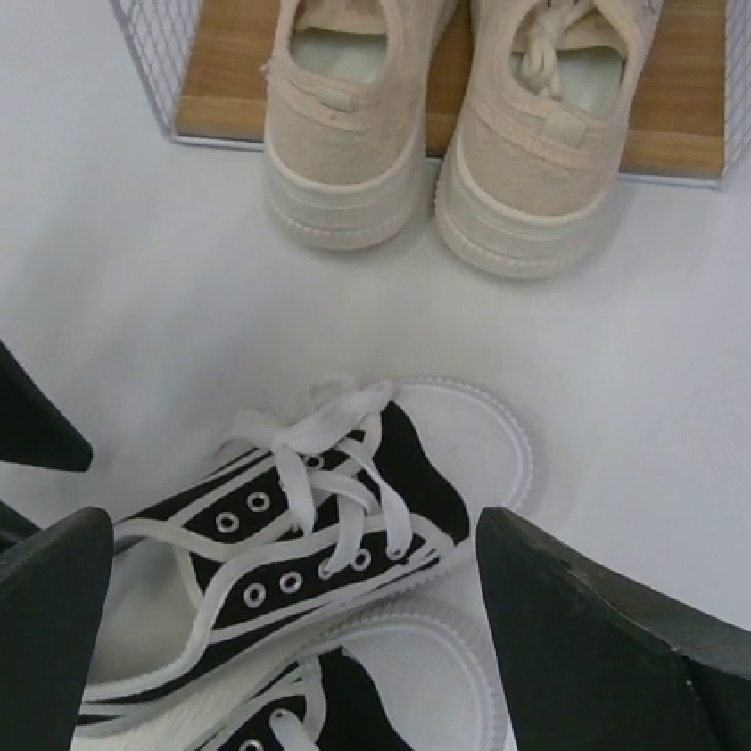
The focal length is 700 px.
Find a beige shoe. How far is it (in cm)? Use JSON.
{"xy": [530, 170], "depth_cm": 28.5}
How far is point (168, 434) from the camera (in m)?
0.351
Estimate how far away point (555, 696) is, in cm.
10.5
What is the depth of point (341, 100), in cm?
27.8
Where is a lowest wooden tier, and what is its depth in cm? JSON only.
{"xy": [680, 99], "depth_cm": 36.0}
